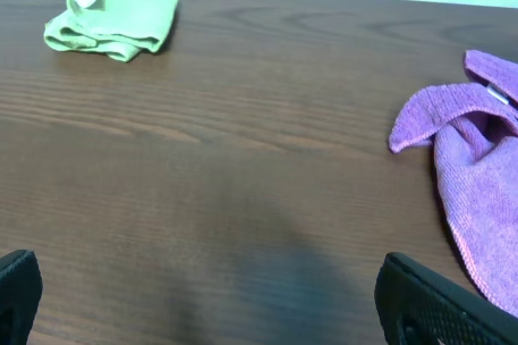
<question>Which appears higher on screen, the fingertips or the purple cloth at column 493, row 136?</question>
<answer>The purple cloth at column 493, row 136.</answer>
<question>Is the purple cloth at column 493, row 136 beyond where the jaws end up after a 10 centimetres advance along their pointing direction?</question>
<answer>Yes.</answer>
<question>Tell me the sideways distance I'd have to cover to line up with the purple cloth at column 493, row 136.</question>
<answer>26.5 centimetres right.</answer>
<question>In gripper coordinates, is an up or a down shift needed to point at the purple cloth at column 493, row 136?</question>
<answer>Down.</answer>
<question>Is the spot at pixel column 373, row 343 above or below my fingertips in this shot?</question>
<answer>Below.</answer>
